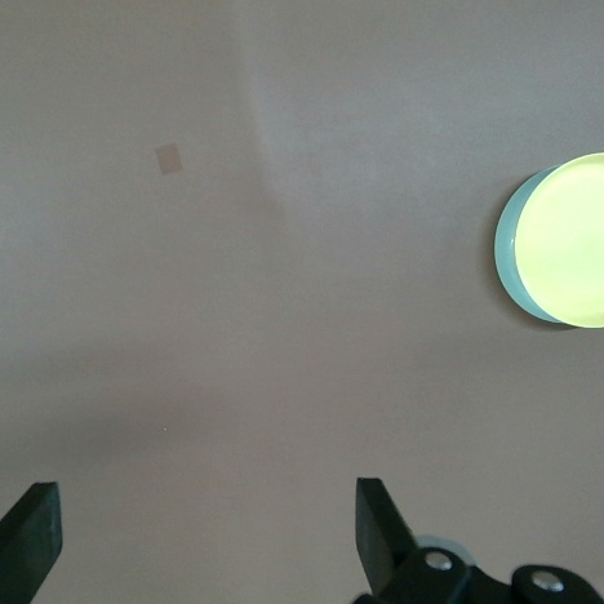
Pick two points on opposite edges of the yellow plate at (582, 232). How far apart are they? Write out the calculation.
Physical size ≈ 18.2 cm
Edge pixels: (582, 156), (582, 325)
Apparent size = 325 − 156 = 169 px
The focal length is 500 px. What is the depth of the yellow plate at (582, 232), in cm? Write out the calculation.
Depth = focal length × physical size ÷ apparent size = 500 × 18.2 ÷ 169 = 53.8 cm
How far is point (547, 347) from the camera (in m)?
0.577
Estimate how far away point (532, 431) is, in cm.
58.8
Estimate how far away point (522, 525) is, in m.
0.602
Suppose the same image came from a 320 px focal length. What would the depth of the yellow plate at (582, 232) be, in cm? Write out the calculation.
Depth = focal length × physical size ÷ apparent size = 320 × 18.2 ÷ 169 = 34.5 cm
